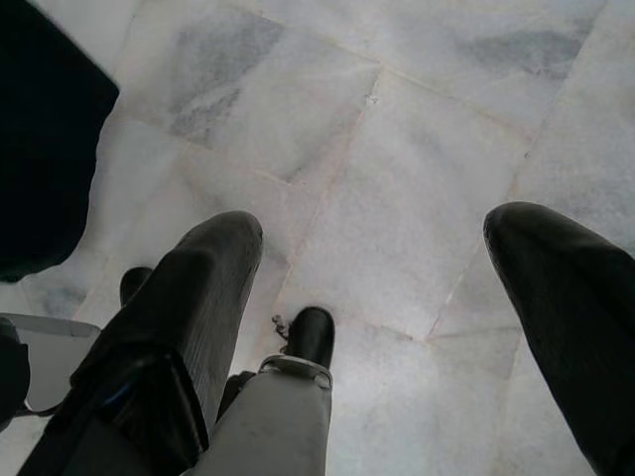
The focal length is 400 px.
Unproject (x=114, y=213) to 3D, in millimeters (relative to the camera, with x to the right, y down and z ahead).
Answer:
(-338, -33, 668)

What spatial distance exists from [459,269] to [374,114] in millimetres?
288

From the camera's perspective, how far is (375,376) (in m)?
0.622

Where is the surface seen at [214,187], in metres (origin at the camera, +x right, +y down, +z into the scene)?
(-0.167, -0.076, 0.663)

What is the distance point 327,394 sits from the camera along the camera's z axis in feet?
0.994

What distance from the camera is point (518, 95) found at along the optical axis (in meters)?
0.658

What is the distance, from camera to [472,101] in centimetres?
65.7

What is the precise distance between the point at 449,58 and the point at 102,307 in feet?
2.318

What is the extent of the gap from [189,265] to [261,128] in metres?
0.624

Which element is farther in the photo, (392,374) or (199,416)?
(392,374)

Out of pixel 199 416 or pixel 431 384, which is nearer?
pixel 199 416

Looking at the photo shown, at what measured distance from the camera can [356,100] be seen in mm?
659

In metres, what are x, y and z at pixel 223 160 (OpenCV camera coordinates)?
(-0.153, -0.122, 0.663)

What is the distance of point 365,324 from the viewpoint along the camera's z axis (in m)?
0.626

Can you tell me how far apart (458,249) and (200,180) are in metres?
0.439

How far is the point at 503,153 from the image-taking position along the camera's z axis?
2.151ft

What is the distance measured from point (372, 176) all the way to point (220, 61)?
319 mm

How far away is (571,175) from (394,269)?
337 millimetres

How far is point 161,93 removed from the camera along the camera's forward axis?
66.9 cm

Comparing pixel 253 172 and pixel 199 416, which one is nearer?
pixel 199 416

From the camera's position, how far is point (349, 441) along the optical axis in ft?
2.017
